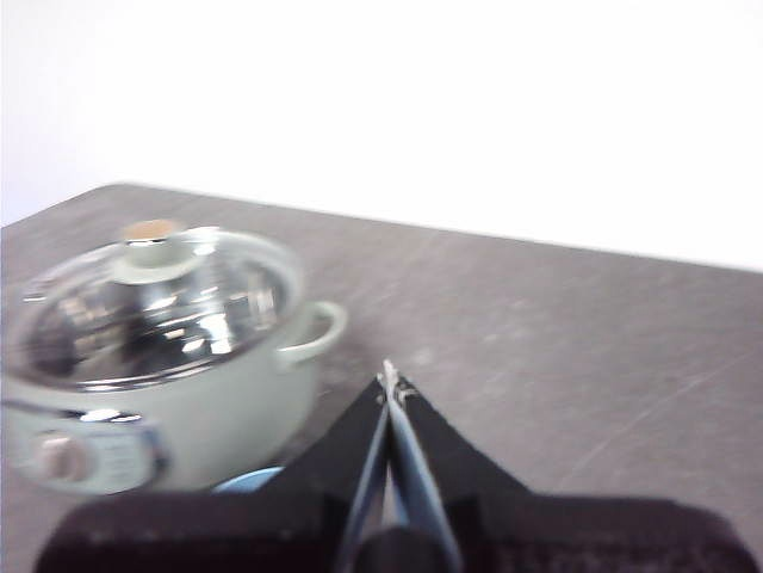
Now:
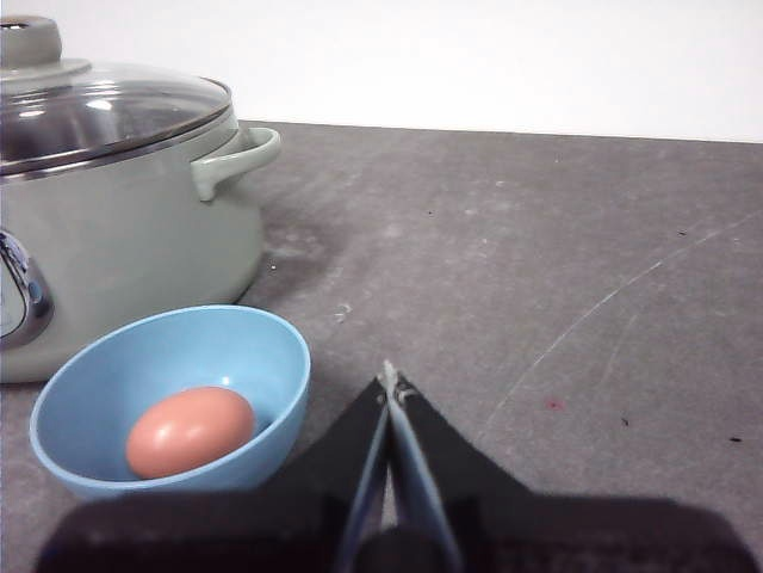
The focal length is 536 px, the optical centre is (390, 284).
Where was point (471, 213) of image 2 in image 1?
[492, 339]
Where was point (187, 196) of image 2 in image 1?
[270, 371]
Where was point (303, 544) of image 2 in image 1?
on the gripper
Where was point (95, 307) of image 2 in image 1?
[202, 462]
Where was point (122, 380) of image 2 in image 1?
hidden
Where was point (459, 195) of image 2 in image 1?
[482, 317]
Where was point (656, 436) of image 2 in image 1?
out of view
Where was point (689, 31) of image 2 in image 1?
[694, 173]
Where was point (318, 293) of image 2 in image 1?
hidden
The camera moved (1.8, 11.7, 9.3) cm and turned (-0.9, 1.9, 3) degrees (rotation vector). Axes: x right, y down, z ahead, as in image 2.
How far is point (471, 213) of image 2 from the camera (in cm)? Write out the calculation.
In image 1: (492, 339)
Lens distortion: small
With the camera's turn undone = (492, 339) rotated by (0.9, -1.9, -3) degrees = (476, 325)
Shift in y = 325 - 213 = 112 px
Pixels from centre = 325 - 284 = 41 px
Depth = (focal length * move down - pixels from centre * move ahead) / shift = (536 * 11.7 - 41 * 9.3) / 112 = (6271.2 - 381.3) / 112 = 5889.9 / 112 = 52.6 cm
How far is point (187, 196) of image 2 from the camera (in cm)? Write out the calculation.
In image 1: (270, 371)
Lens distortion: small
With the camera's turn undone = (270, 371) rotated by (0.9, -1.9, -3) degrees = (256, 370)
Shift in y = 370 - 196 = 174 px
Pixels from centre = 370 - 284 = 86 px
Depth = (focal length * move down - pixels from centre * move ahead) / shift = (536 * 11.7 - 86 * 9.3) / 174 = (6271.2 - 799.8) / 174 = 5471.4 / 174 = 31.4 cm
